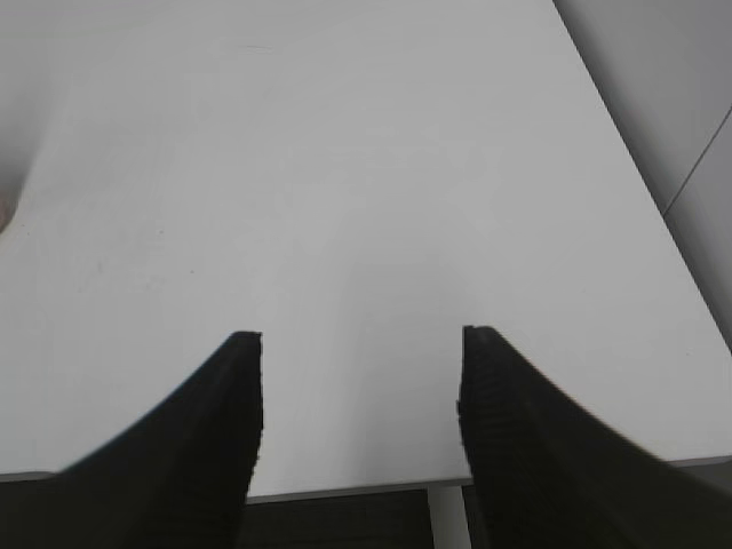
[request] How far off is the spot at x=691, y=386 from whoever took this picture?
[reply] 35.9cm.
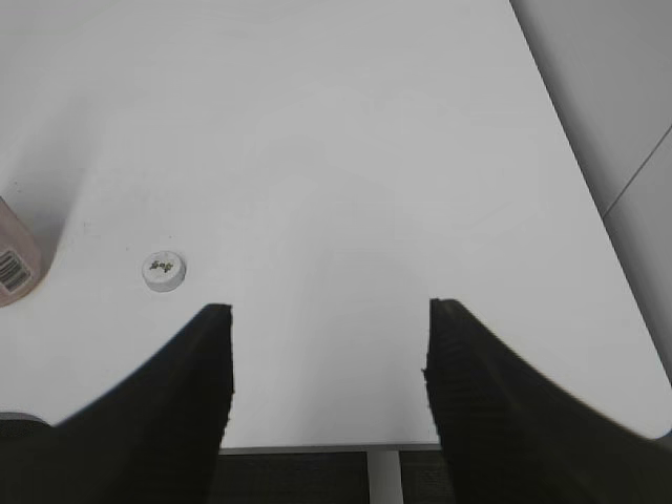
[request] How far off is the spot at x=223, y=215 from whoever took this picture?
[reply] 42.8cm.
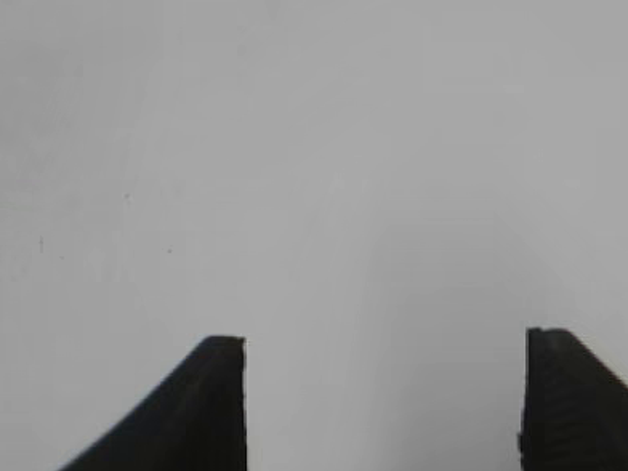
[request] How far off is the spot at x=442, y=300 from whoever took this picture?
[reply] 39.0cm.
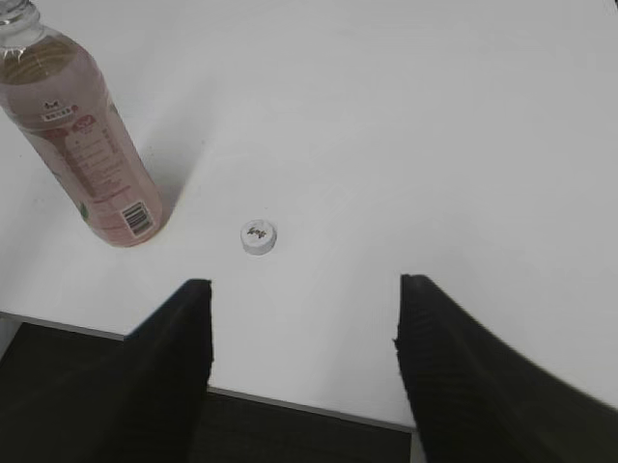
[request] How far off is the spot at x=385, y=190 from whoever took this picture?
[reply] 43.8cm.
